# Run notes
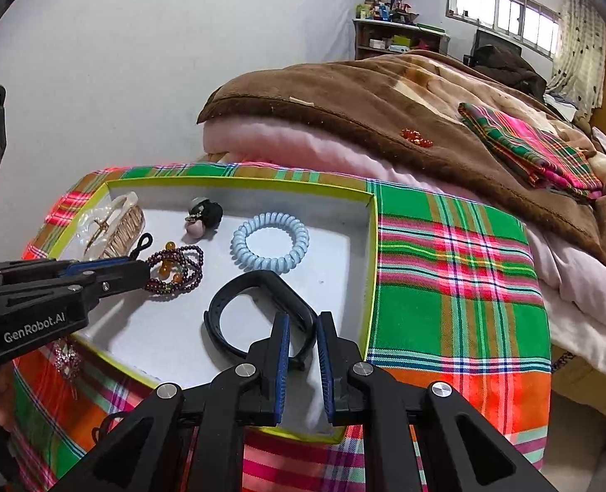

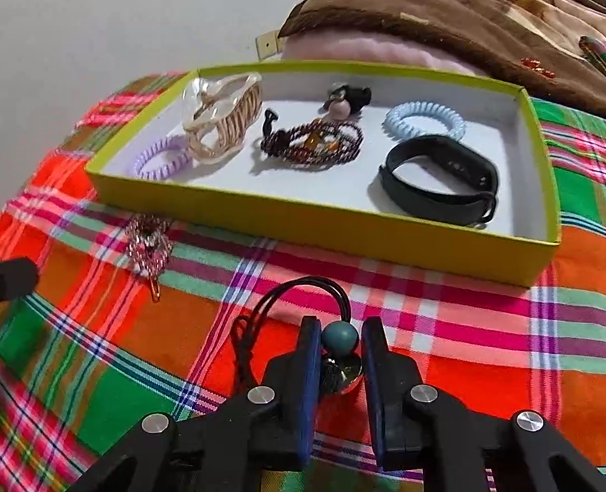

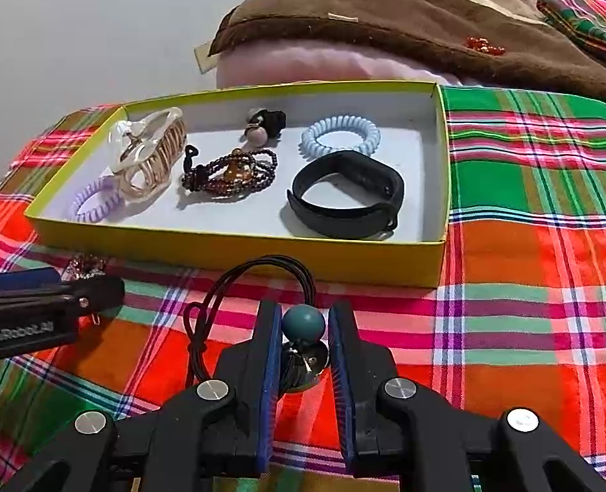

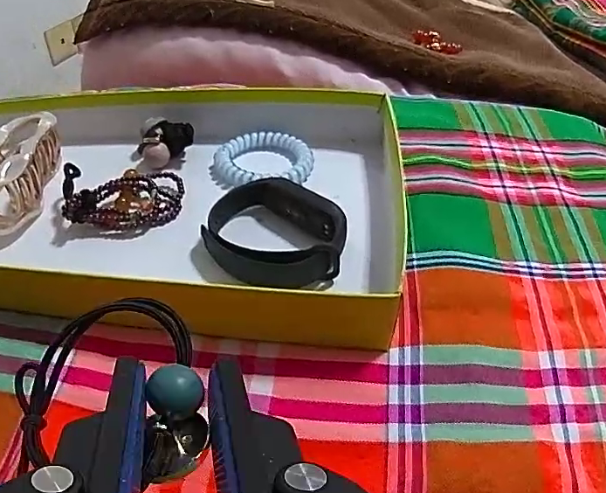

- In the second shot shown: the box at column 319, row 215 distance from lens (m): 0.148
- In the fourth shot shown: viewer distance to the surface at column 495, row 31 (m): 0.542
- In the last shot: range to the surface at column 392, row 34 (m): 0.511
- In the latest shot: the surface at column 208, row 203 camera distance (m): 0.274
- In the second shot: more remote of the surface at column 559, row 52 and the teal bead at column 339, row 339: surface at column 559, row 52
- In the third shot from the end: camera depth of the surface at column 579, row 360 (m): 0.106
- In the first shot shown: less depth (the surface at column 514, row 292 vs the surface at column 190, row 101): surface at column 514, row 292
